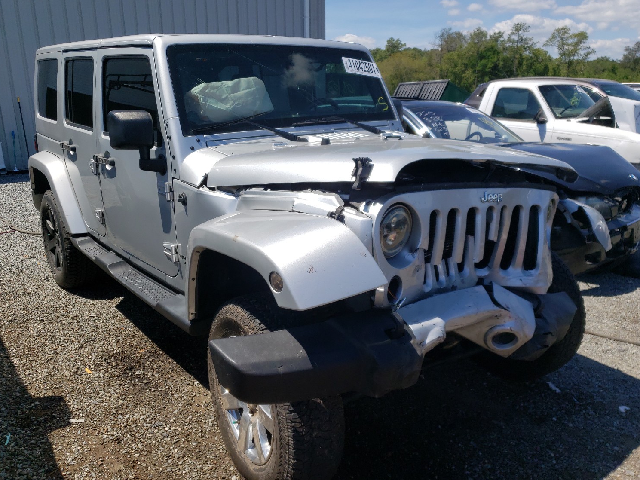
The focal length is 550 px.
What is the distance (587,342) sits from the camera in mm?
3969

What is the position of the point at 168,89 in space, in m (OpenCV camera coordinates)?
(-0.82, -0.82, 2.98)

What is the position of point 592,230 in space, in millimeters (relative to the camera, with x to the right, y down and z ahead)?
(1748, -63, 3569)

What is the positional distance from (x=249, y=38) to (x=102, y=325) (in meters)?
2.32

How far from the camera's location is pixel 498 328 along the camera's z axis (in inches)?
88.8

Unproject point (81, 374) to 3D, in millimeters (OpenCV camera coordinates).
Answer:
(-1471, 831, 3389)

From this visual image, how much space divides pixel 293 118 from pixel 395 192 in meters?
1.33

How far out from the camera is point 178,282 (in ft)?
10.1

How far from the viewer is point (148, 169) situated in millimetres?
2998

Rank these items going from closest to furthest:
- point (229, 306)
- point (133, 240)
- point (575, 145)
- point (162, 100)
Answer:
point (229, 306) → point (162, 100) → point (133, 240) → point (575, 145)

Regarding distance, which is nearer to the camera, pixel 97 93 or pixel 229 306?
pixel 229 306

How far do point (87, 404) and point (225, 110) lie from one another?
5.96ft

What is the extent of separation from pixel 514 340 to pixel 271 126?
1.75 meters

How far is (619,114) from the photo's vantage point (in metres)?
7.54

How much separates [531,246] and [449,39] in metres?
47.2

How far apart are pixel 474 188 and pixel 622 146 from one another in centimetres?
612

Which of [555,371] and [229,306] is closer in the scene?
[229,306]

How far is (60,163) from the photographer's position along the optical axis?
445 cm

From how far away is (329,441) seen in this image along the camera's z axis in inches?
82.0

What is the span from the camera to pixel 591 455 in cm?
273

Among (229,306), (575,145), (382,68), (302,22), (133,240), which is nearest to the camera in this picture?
(229,306)

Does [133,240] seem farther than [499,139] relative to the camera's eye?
No

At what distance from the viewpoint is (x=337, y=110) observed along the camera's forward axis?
349 cm
